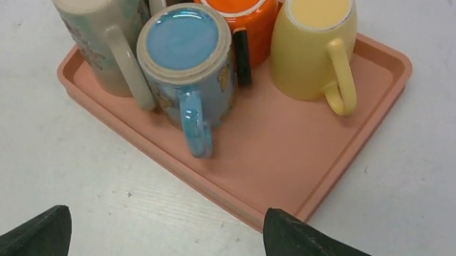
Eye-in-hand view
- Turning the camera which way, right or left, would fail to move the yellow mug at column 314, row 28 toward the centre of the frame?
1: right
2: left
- 2: left
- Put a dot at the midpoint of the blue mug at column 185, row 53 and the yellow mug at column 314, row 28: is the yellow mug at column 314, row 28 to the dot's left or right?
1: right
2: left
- 1: right
